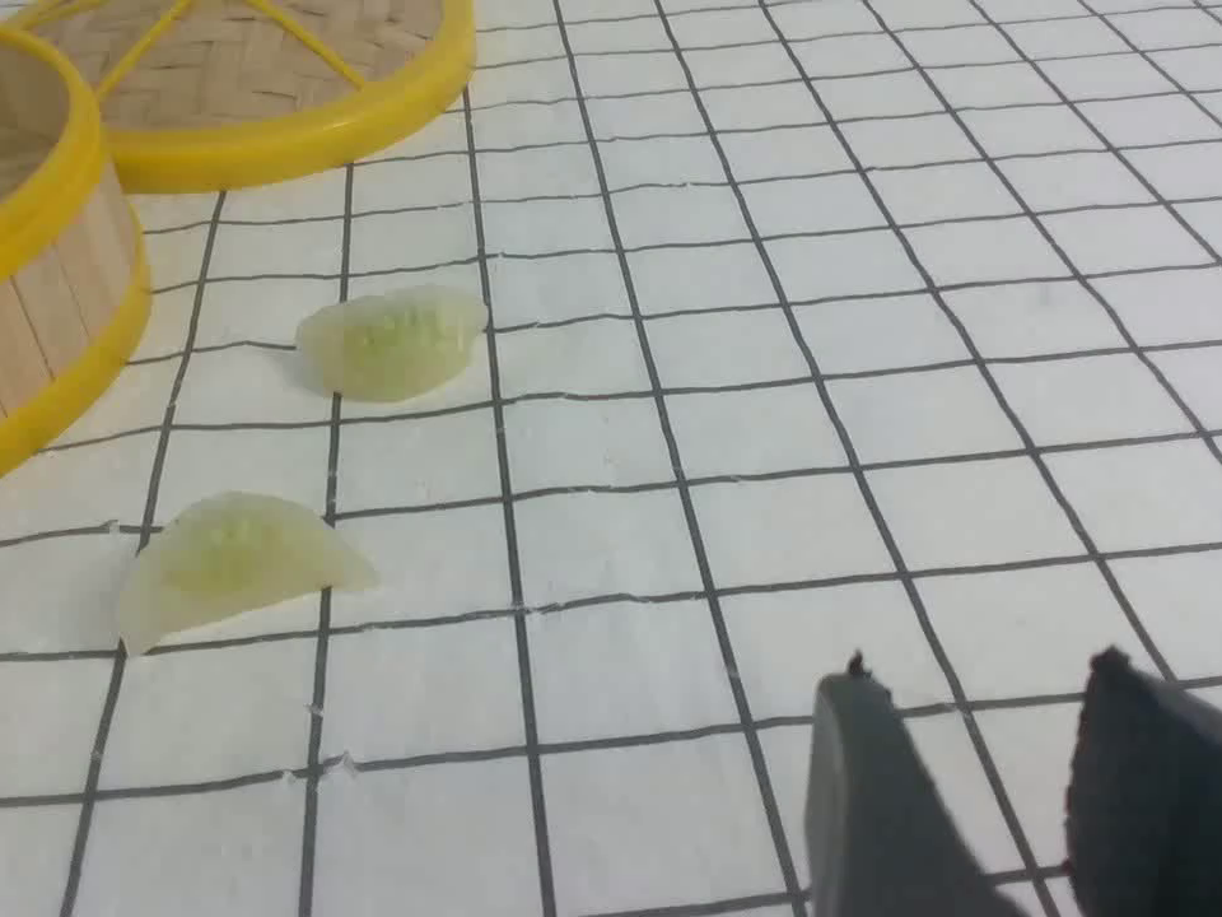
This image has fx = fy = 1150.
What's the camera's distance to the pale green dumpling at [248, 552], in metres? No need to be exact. 0.29
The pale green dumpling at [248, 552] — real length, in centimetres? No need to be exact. 5
